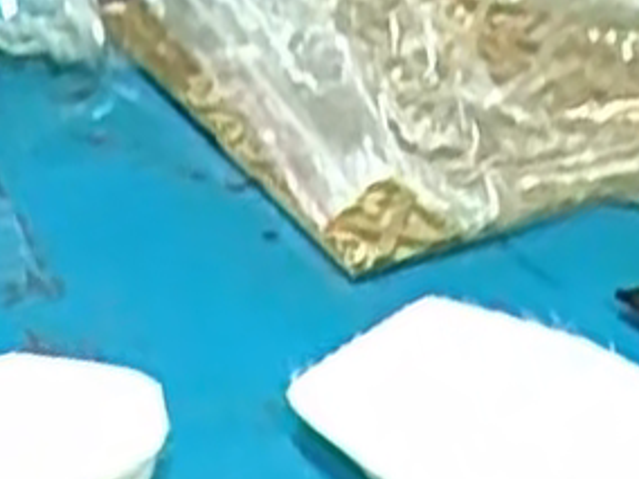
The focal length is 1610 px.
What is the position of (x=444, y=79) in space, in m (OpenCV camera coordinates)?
(0.034, -0.044, 0.447)

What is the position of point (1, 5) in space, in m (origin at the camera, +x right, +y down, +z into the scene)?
(-0.091, -0.067, 0.459)

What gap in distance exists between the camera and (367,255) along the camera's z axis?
15.07 inches

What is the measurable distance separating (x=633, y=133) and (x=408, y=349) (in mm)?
127

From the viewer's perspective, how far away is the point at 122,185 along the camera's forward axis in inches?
16.62

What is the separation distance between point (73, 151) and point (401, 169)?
0.095 m

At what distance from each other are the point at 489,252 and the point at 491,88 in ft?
0.223

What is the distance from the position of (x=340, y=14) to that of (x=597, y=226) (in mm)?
99

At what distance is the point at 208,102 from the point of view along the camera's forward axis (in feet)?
1.438

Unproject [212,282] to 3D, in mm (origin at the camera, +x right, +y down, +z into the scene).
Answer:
(-26, 10, 384)

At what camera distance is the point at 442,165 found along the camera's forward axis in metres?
0.407

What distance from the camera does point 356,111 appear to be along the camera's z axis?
0.402 m

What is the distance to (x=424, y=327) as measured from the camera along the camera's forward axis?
33.9cm

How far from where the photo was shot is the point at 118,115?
0.456 meters

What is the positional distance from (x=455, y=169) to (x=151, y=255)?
0.259 ft

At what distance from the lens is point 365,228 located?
389mm

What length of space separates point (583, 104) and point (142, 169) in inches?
4.75

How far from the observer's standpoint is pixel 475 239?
39.0 centimetres
